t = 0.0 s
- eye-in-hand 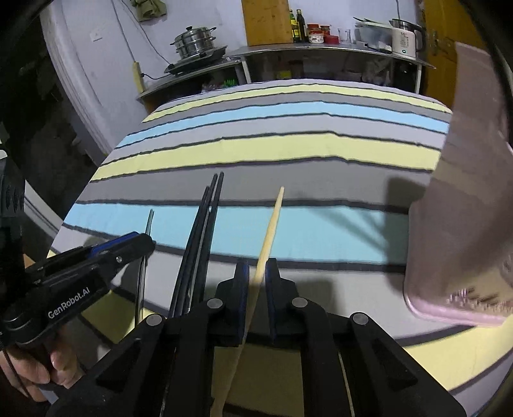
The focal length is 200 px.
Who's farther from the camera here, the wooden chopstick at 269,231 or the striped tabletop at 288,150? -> The more distant is the striped tabletop.
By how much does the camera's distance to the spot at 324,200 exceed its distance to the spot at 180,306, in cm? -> About 2.8 centimetres further away.
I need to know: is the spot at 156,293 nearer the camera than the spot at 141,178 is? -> yes
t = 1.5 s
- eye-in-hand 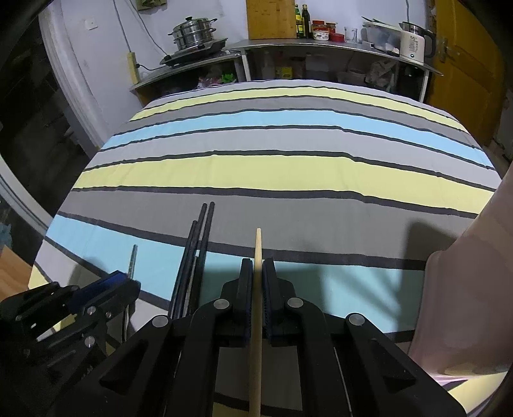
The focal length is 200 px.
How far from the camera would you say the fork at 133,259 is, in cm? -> Roughly 14.4 centimetres from the viewpoint.
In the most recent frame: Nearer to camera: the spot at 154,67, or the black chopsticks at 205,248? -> That's the black chopsticks at 205,248.
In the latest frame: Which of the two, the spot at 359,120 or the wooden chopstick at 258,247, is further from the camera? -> The spot at 359,120 is deeper.
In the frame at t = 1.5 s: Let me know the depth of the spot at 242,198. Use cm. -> Close to 16.0 centimetres.
